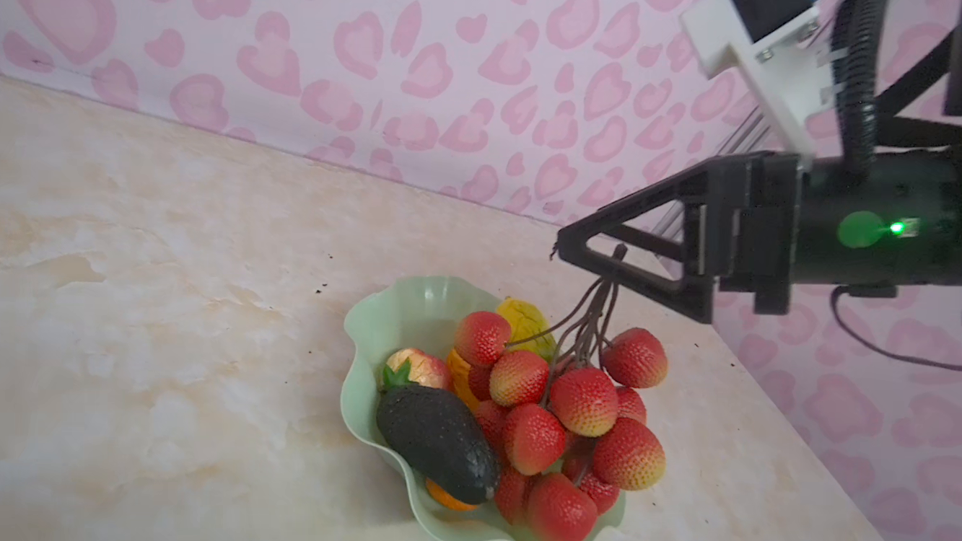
Horizontally in the camera view, the space between the red strawberry at (634, 355) and the dark avocado lies on which side of the dark avocado, right or left? right
Sliding the dark avocado straight sideways in the image until it meets the red strawberry at (634, 355), which direction would it travel: left or right? right
